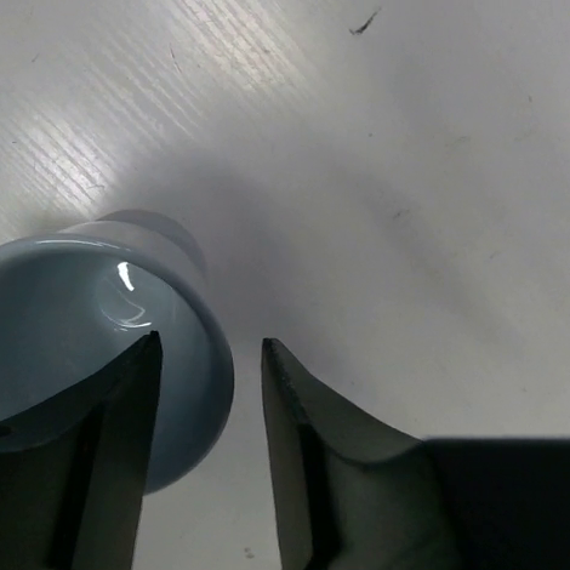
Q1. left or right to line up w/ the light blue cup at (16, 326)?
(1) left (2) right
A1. 1

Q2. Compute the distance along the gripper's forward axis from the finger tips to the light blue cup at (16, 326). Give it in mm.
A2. 12 mm

